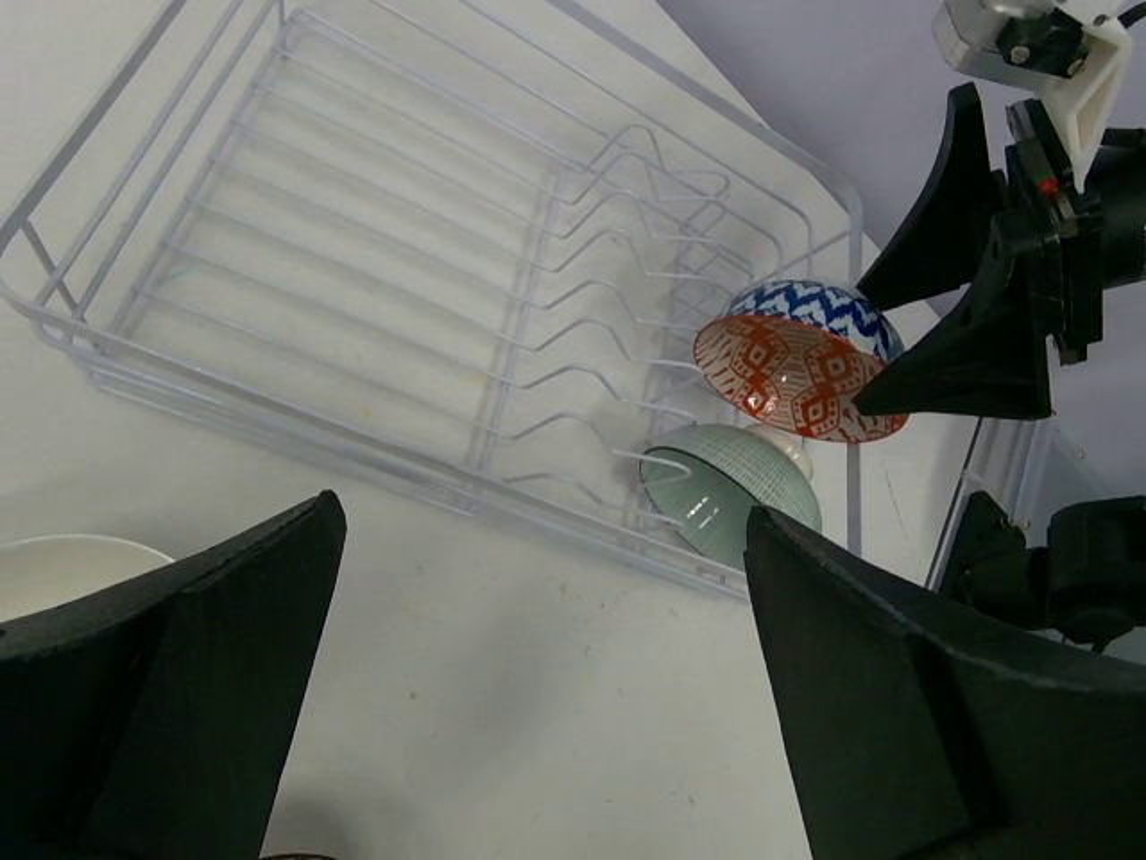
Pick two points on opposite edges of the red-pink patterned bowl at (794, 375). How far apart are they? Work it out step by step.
Actual size ≈ 5.4 cm
Opposite edges: (785, 428), (818, 328)
Size in pixels = √((818 − 785)² + (428 − 328)²) = 105 px
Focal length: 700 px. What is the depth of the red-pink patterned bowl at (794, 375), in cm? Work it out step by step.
Distance from the camera = focal length × actual size / size in pixels = 700 × 5.4 / 105 = 36.0 cm
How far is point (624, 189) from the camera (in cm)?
54.6
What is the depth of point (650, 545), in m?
0.449
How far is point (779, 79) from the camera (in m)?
0.677
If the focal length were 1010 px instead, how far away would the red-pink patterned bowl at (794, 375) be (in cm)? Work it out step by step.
Distance from the camera = focal length × actual size / size in pixels = 1010 × 5.4 / 105 = 51.9 cm
